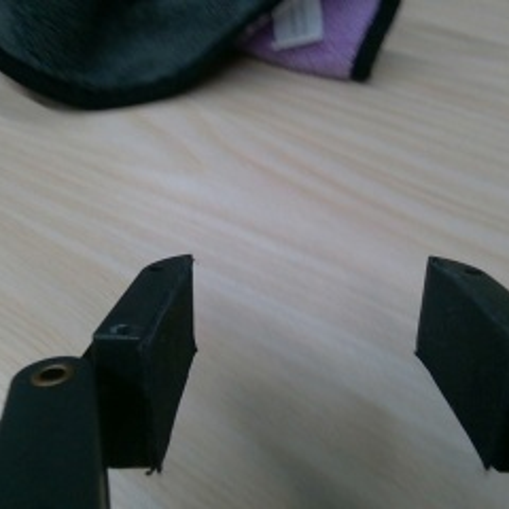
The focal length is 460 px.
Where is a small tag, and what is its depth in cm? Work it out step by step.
Pixel: (297, 30)
Opposite edges: (274, 25), (323, 25)
Apparent size = 323 - 274 = 49 px
Real size ≈ 2.2 cm
Depth = focal length · real size / apparent size = 460 · 2.2 / 49 = 20.7 cm
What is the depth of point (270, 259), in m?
0.148
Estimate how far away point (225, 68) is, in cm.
20.5
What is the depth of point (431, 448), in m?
0.116
